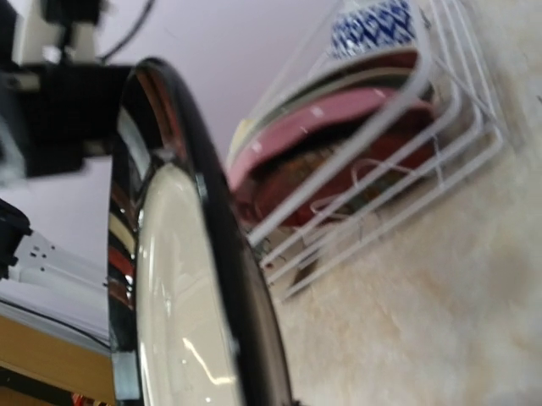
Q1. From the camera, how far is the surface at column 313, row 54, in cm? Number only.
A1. 73.4

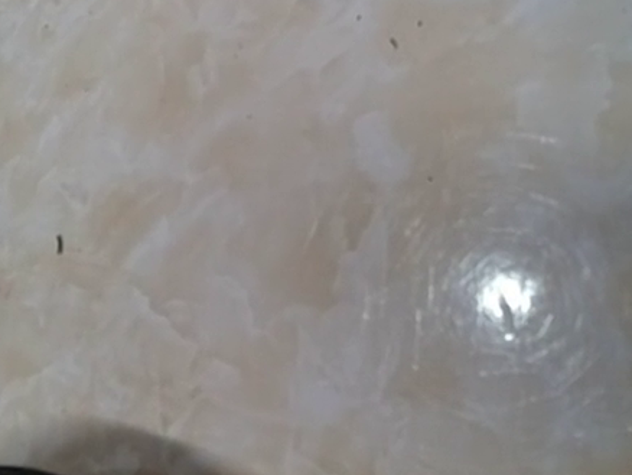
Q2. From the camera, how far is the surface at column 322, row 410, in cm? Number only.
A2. 20.0

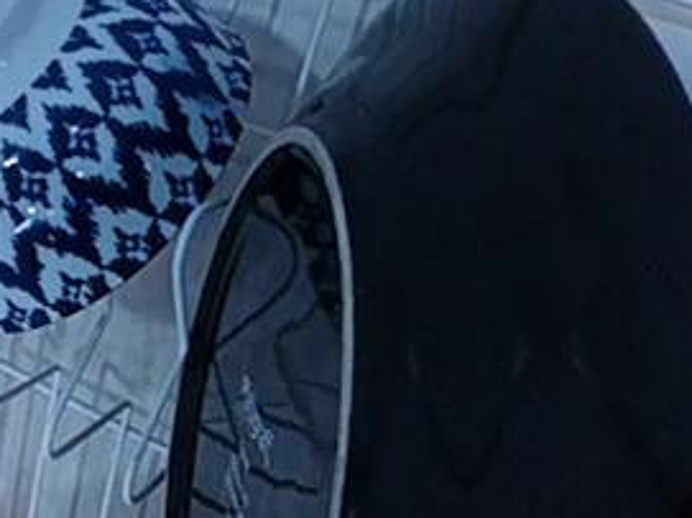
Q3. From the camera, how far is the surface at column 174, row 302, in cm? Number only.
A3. 31.3

